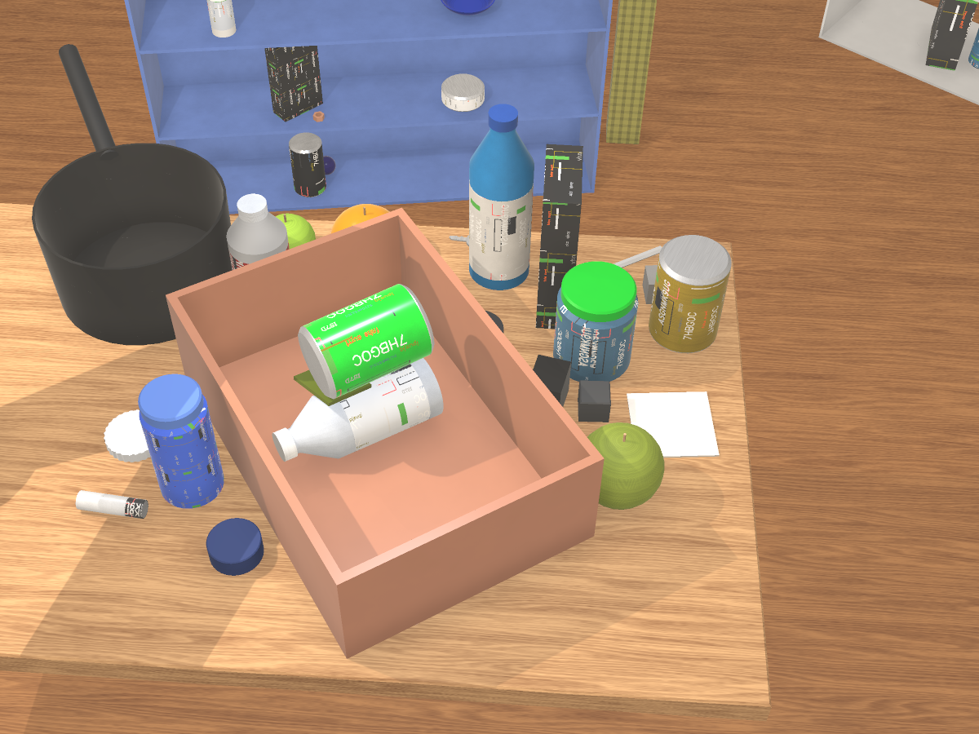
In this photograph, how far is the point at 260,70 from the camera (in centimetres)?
260.1

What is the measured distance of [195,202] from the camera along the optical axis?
147.5 cm

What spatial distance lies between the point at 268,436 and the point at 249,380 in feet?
0.261

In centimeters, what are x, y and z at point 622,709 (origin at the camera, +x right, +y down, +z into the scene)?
(11.6, 30.1, 114.2)

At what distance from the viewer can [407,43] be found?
2591 millimetres

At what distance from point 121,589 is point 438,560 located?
303mm

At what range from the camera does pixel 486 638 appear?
1.159m

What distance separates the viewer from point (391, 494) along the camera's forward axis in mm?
1259

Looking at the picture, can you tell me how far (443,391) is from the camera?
134.6 cm

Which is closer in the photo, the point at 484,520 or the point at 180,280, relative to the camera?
the point at 484,520

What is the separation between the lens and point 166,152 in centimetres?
143.5

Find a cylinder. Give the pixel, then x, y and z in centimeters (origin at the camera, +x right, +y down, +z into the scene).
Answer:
(235, 546), at (-23.3, 16.5, 119.4)

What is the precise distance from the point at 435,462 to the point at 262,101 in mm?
1485

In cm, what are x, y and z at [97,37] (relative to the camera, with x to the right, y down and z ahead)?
(-92.0, -77.3, 306.0)

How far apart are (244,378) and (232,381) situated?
0.013 m

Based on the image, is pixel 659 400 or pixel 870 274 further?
pixel 870 274

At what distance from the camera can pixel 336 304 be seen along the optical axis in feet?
4.573

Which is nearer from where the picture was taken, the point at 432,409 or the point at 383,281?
the point at 432,409
